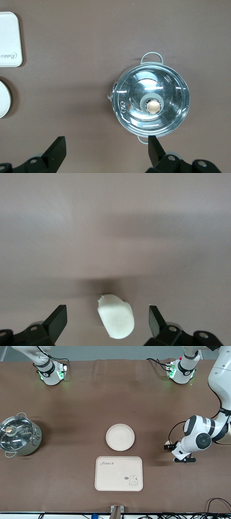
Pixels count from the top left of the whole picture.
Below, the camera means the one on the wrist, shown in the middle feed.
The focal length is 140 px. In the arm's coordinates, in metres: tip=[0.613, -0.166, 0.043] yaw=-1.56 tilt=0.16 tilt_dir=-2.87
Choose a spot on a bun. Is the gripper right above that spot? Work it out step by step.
Bun: at (116, 316)
Where the gripper would land: (108, 303)
Error right in the picture ~ 0.011 m
Error up in the picture ~ -0.015 m
Picture right, in the arm's axes = (cos(yaw), sin(yaw)) = (cos(-1.56), sin(-1.56)) = (0.011, -1.000)
Picture up, in the arm's axes = (-sin(yaw), cos(yaw)) = (1.000, 0.011)
Move = error right * picture right + error up * picture up = 0.011 * (0.011, -1.000) + (-0.015) * (1.000, 0.011) = (-0.015, -0.011) m
Goal = tip + move = (0.613, -0.166) + (-0.015, -0.011) = (0.598, -0.177) m
Length of the move = sqrt((-0.015)**2 + (-0.011)**2) = 0.019 m
Lined up (within 0.02 m)? 0.019 < 0.02, so yes
